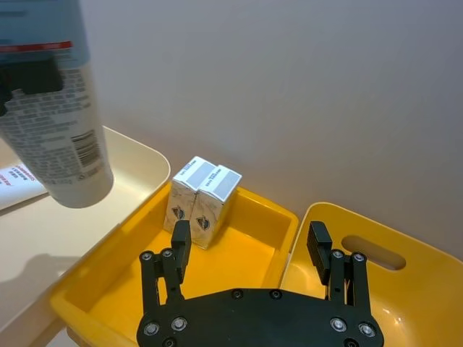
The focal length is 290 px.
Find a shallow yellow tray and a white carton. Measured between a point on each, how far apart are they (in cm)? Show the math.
Shallow yellow tray: pixel (415, 294), depth ≈ 36.3 cm
White carton: pixel (215, 191), depth ≈ 34.6 cm
Gap in the image plane ≈ 28.9 cm
Depth gap = 36.3 − 34.6 = 1.7 cm
Distance = √(gap in the image plane² + depth gap²) = √(28.9² + 1.7²) = 28.9 cm
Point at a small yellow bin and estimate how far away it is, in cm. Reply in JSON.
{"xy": [97, 299], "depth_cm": 31.4}
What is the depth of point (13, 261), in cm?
33.0
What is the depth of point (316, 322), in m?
0.11
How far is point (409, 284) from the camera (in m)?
0.36
